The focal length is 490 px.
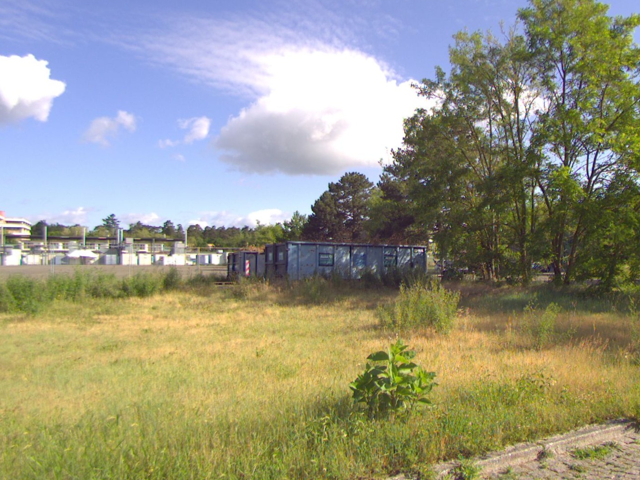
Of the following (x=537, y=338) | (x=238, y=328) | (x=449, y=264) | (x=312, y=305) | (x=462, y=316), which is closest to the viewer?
(x=537, y=338)

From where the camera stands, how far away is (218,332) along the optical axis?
939cm

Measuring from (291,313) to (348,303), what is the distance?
7.03 feet

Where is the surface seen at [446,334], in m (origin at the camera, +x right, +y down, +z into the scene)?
(2.30, 1.66, 8.61)

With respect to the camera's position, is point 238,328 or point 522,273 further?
point 522,273

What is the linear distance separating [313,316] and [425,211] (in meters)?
6.45

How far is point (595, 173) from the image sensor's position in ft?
52.7

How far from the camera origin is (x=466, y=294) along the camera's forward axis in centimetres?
1406

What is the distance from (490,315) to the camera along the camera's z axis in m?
10.5

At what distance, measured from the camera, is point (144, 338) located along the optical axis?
904 centimetres

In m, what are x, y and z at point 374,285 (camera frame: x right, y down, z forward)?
(2.00, 1.60, 17.42)

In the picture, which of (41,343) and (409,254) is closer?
(41,343)

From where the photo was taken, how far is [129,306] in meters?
12.9

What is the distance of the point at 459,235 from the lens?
1900 cm

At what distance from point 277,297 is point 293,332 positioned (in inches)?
194

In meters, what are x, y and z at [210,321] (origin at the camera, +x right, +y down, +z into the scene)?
(-2.31, 1.69, 10.82)

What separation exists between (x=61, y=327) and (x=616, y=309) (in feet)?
40.4

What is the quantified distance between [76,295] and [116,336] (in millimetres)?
5784

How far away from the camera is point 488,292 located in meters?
13.7

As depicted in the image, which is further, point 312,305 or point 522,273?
point 522,273

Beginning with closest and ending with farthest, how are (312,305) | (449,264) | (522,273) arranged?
1. (312,305)
2. (522,273)
3. (449,264)

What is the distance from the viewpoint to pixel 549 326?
9.14 m

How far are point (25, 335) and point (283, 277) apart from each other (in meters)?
8.27
